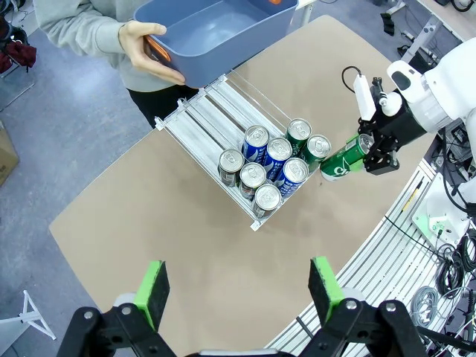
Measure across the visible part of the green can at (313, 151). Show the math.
Real span ≈ 4.9 cm
Endpoints: (306, 145), (324, 160)
Apparent span = √((324 − 306)² + (160 − 145)²) = 23 px
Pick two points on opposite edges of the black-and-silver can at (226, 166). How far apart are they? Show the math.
Real span ≈ 4.3 cm
Endpoints: (219, 164), (240, 170)
Apparent span = √((240 − 219)² + (170 − 164)²) = 22 px
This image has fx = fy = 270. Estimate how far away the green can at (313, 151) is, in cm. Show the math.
Distance = focal length × real span ÷ apparent span = 270 × 4.9 ÷ 23 = 57.5 cm
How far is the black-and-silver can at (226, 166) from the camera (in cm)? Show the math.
Distance = focal length × real span ÷ apparent span = 270 × 4.3 ÷ 22 = 52.8 cm
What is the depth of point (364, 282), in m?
0.60
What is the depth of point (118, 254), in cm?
59.3
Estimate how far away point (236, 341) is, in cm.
54.5
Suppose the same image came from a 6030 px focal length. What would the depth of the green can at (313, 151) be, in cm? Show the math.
Distance = focal length × real span ÷ apparent span = 6030 × 4.9 ÷ 23 = 1284.7 cm
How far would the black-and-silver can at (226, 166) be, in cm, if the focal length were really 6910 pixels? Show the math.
Distance = focal length × real span ÷ apparent span = 6910 × 4.3 ÷ 22 = 1350.6 cm
